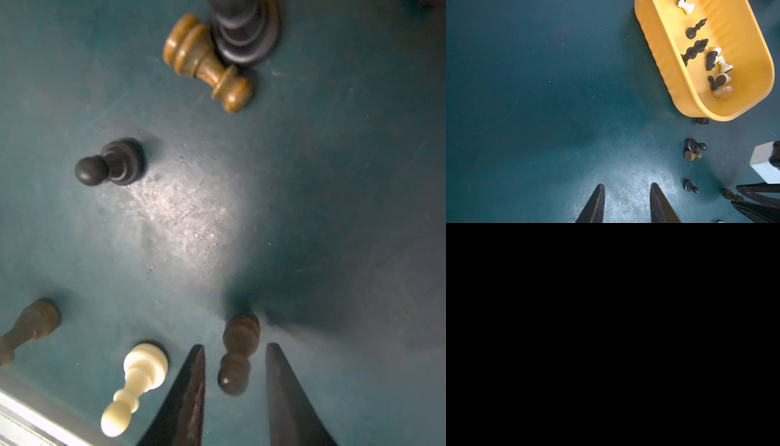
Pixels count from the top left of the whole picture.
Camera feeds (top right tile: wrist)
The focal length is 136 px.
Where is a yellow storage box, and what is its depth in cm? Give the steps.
Position in the image: (669, 69)
Endpoints: (659, 70), (759, 28)
Size in pixels = sqrt((759 - 659)^2 + (70 - 28)^2) = 108 px
Physical size ≈ 16.5 cm
Depth = focal length * physical size / size in pixels = 136 * 16.5 / 108 = 20.8 cm
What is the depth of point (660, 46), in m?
0.200
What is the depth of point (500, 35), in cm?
17.7
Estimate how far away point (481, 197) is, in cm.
15.5
